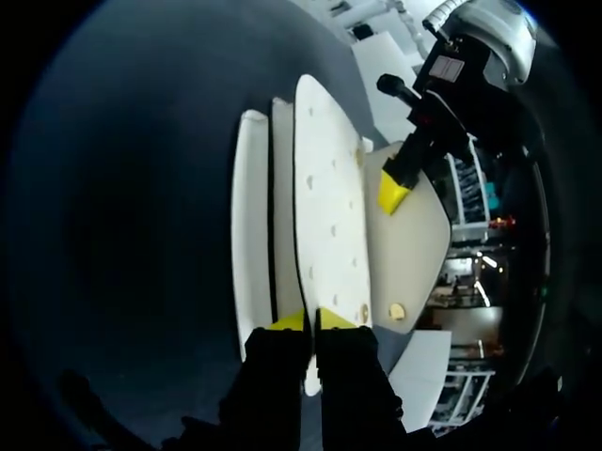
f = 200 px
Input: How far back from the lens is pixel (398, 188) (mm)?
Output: 161
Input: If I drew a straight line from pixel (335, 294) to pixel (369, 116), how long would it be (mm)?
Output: 405
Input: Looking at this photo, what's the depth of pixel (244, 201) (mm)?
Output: 133
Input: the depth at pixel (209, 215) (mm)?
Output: 116
